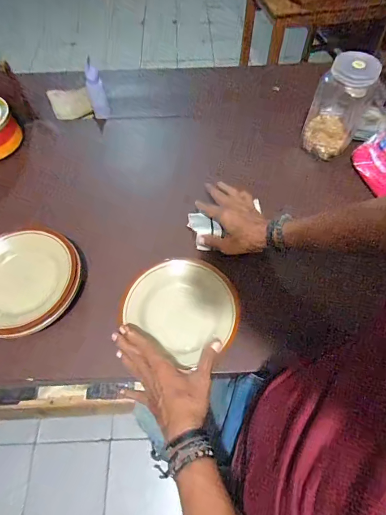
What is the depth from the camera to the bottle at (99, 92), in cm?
86.4
